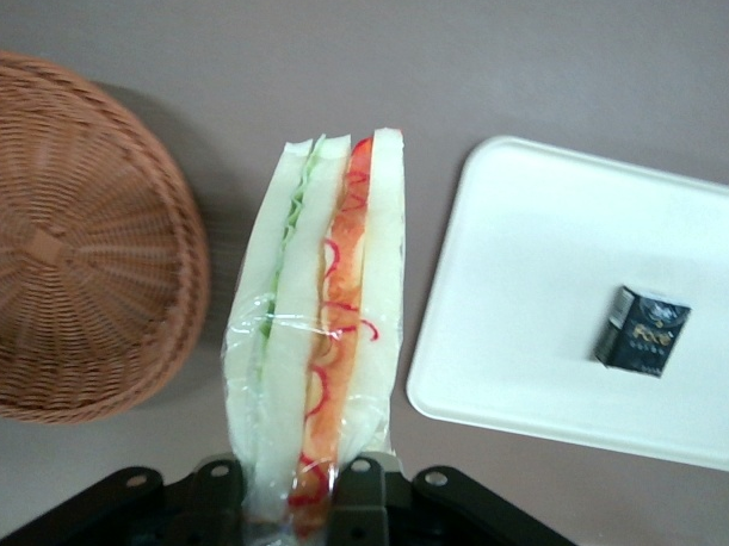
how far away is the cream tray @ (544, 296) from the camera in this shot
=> Roughly 419 mm
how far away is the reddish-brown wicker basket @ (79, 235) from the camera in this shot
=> Roughly 386 mm
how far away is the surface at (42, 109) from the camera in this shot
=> Roughly 355 mm
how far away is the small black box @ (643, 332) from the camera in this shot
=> Roughly 397 mm
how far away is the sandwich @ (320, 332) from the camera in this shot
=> Roughly 131 mm
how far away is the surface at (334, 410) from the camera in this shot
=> Roughly 120 mm
